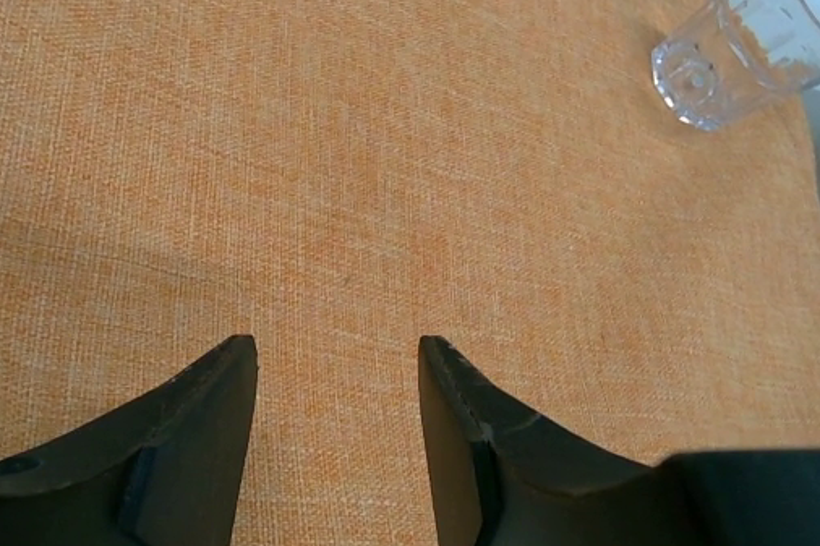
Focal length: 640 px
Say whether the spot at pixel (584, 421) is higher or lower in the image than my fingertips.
Lower.
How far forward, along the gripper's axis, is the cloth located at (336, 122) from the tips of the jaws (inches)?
5.1
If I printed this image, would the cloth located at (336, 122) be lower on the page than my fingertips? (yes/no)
No.
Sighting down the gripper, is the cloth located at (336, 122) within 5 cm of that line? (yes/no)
Yes.
